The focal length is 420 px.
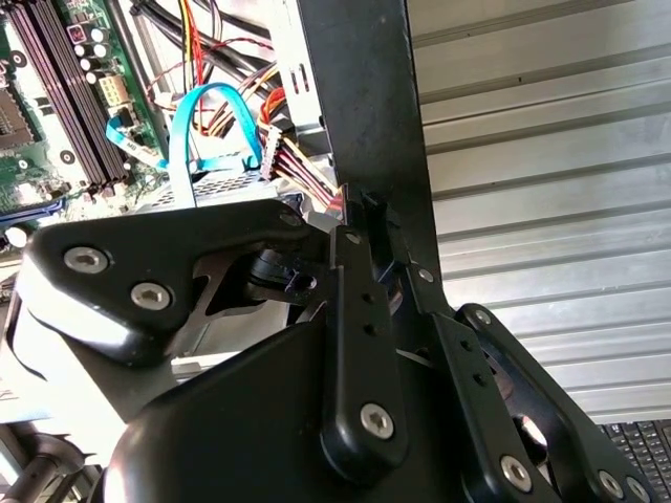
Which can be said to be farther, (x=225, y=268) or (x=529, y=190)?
(x=529, y=190)

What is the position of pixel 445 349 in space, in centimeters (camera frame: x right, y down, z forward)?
(2.4, 2.2, 9.2)

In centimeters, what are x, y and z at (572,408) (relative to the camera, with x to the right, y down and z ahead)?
(5.6, 3.7, 9.7)

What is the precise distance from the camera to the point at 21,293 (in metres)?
0.069

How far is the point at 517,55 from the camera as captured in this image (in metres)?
0.296

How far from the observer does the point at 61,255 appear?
0.070m

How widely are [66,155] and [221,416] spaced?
35.4cm

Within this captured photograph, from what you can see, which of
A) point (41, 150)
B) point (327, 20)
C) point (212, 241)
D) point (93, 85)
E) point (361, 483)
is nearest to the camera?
point (361, 483)

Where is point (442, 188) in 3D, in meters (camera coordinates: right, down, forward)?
(0.090, -0.051, 0.345)

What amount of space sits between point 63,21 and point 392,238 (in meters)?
0.297

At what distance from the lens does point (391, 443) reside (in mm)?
64

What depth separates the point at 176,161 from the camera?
162 millimetres

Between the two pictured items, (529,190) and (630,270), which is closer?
(529,190)

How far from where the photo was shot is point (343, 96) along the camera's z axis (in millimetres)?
150

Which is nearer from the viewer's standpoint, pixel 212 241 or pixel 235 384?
pixel 235 384

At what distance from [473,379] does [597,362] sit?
417mm

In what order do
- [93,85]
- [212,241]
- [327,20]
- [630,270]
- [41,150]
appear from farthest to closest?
[630,270] → [41,150] → [93,85] → [327,20] → [212,241]

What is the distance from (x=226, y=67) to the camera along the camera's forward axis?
9.74 inches

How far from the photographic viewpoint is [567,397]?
3.97 inches

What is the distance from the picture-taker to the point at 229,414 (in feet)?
0.204

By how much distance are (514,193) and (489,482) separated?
12.43 inches

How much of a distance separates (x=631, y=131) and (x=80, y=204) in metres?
0.450

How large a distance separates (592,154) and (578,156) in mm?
11
